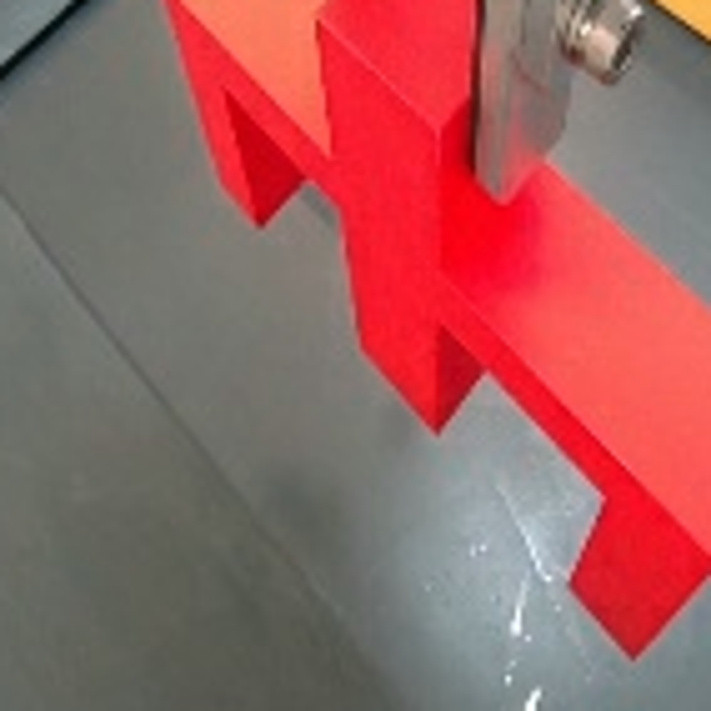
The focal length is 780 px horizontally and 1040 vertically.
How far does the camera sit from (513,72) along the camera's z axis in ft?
0.376

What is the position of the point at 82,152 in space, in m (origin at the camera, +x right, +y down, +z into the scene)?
(-0.169, -0.095, 0.485)

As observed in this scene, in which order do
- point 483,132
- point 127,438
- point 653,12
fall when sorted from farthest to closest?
point 653,12, point 127,438, point 483,132

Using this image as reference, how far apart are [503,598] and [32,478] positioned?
21.5cm

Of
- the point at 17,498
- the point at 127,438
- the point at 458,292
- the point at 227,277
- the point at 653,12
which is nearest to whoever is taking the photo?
the point at 458,292

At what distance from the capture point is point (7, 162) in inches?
19.18

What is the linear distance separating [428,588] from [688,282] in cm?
19.2

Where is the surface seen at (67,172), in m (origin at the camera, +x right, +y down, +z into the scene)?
(-0.176, -0.085, 0.481)

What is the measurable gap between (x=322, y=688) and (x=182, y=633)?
6.3 cm

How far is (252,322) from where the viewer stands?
1.437 feet

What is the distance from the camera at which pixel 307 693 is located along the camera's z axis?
1.117ft

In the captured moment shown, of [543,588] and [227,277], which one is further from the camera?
[227,277]

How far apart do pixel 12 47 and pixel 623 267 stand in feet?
1.550

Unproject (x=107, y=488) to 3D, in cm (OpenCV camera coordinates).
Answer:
(-11.0, 4.3, 35.9)

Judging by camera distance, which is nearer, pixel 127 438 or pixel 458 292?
pixel 458 292

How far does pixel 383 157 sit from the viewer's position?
14.3 centimetres

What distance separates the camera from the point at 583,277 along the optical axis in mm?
148

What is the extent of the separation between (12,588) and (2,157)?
262mm

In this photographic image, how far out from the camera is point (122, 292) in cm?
45.0

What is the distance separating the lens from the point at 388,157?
142mm

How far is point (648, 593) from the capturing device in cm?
15.8

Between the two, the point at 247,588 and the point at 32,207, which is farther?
the point at 32,207

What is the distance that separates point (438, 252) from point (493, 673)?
0.845ft
